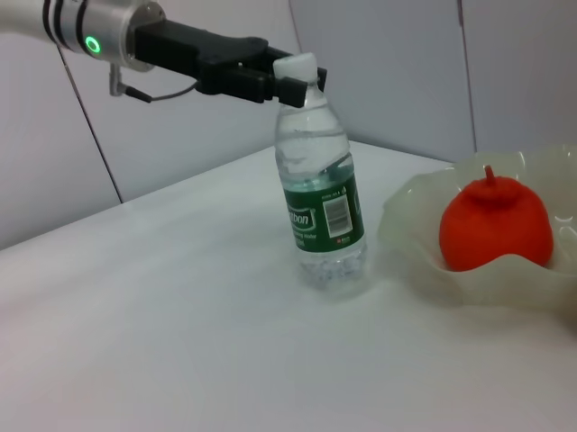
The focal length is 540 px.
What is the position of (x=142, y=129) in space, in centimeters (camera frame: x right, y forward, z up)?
(-23.7, 85.7, 13.8)

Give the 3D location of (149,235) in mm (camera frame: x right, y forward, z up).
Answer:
(-188, 706, -23)

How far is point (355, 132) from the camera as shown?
874mm

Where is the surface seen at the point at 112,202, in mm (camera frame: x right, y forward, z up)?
(-287, 865, 24)

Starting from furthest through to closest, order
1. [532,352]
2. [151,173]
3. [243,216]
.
[151,173]
[243,216]
[532,352]

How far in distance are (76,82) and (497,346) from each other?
67.9 cm

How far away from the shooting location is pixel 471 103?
2.000 feet

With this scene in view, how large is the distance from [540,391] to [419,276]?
15.6 centimetres

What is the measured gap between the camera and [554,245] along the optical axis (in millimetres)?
459

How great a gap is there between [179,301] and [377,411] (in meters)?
0.250

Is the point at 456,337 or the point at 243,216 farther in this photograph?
the point at 243,216

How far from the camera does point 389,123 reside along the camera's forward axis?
0.773 m

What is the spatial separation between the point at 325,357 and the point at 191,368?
10.8cm

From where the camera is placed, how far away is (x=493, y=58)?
555mm

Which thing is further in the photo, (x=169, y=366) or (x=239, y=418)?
(x=169, y=366)

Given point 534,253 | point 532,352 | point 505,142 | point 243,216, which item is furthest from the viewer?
point 243,216

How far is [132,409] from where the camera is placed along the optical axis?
1.309 feet

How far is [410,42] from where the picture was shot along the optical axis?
26.03 inches

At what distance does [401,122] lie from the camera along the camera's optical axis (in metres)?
0.747

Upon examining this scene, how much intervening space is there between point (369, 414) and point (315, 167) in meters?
0.191

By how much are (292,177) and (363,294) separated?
0.382 feet

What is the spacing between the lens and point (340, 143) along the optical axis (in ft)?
1.442

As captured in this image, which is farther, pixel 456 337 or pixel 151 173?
pixel 151 173
